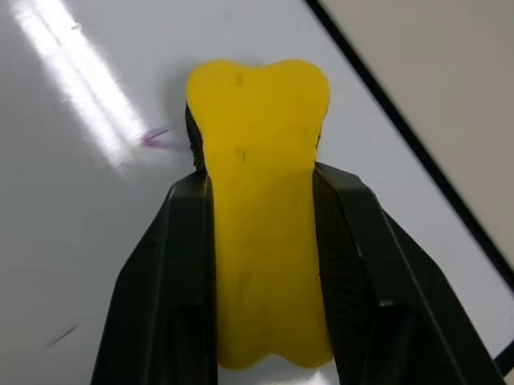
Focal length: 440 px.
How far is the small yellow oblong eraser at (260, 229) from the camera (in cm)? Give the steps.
Physical span: about 5.9 cm
Edges: (258, 66), (262, 358)
Apparent span = sqrt((262 - 258)^2 + (358 - 66)^2) = 292 px
Depth = focal length * physical span / apparent span = 440 * 5.9 / 292 = 8.9 cm
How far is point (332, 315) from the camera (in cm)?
7.9
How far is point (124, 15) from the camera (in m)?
0.110
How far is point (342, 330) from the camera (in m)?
0.074
